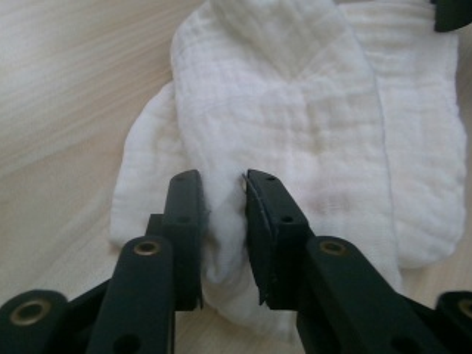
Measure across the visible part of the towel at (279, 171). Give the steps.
Actual size ≈ 14.7 cm
Opposite edges: (120, 171), (465, 171)
Size in pixels = 465 − 120 = 345 px
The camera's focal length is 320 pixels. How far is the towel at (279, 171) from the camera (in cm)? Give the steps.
Depth = focal length × actual size / size in pixels = 320 × 14.7 / 345 = 13.6 cm
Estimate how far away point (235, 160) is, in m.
0.117
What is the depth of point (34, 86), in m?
0.167
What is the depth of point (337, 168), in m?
0.125
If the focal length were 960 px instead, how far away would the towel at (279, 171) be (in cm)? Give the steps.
Depth = focal length × actual size / size in pixels = 960 × 14.7 / 345 = 40.9 cm
